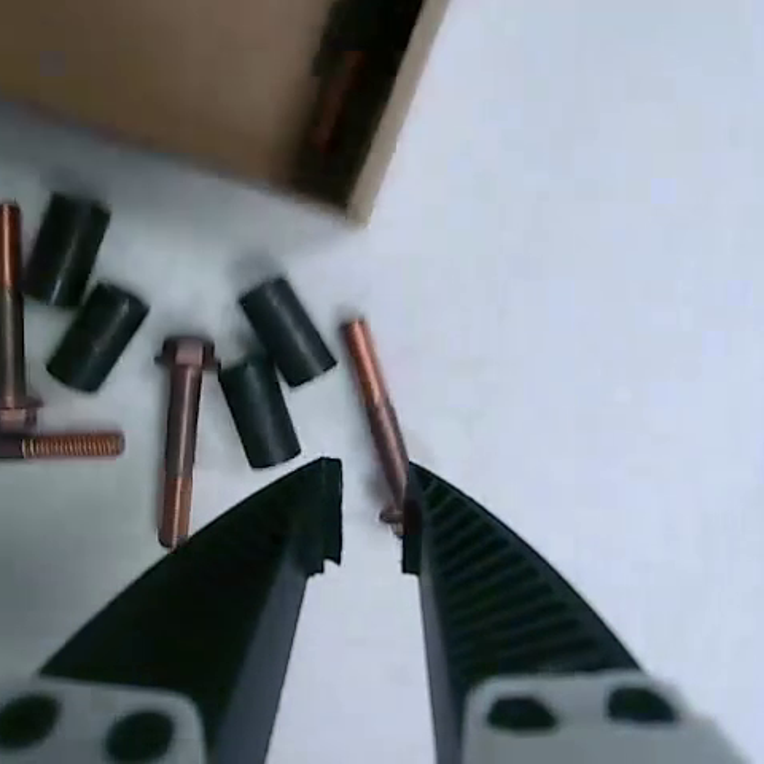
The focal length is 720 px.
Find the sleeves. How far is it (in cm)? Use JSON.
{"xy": [258, 409], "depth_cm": 22.0}
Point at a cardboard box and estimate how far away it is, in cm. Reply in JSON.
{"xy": [101, 78], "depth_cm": 21.7}
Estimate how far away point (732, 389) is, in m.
0.232
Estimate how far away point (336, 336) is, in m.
0.231
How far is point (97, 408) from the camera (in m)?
0.236
